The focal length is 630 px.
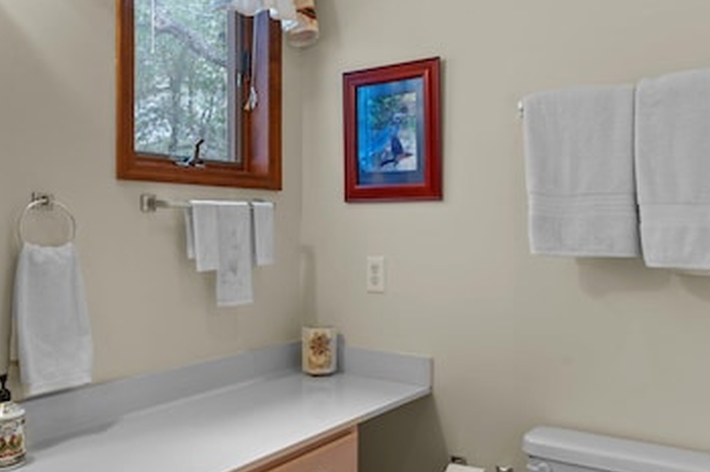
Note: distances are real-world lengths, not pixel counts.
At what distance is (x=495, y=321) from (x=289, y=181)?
2.85 ft

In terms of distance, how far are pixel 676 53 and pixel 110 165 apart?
59.1 inches

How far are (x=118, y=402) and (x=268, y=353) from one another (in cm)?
57

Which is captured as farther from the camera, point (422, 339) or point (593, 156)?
point (422, 339)

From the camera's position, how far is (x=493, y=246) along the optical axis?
188 cm

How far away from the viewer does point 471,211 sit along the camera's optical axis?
1.92m

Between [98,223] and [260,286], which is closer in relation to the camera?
[98,223]

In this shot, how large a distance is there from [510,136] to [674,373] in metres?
0.78

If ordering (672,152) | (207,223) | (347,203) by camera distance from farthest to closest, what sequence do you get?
(347,203), (207,223), (672,152)

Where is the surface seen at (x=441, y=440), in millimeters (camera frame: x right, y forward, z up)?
(274, 2010, -653)

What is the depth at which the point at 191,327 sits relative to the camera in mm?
1886

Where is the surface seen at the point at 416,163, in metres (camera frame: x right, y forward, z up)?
(0.20, 2.02, 0.24)

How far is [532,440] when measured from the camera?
1675 mm

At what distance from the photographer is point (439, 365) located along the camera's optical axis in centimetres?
200

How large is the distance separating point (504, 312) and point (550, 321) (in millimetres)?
140

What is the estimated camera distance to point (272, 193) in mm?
2167

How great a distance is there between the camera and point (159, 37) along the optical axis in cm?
187

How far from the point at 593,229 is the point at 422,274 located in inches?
23.1

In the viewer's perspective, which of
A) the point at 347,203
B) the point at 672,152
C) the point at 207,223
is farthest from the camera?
the point at 347,203

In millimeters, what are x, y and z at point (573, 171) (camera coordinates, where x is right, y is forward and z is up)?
(566, 1635, 169)

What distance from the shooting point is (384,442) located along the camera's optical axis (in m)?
2.15

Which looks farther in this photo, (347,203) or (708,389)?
(347,203)

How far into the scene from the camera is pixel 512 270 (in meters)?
1.85
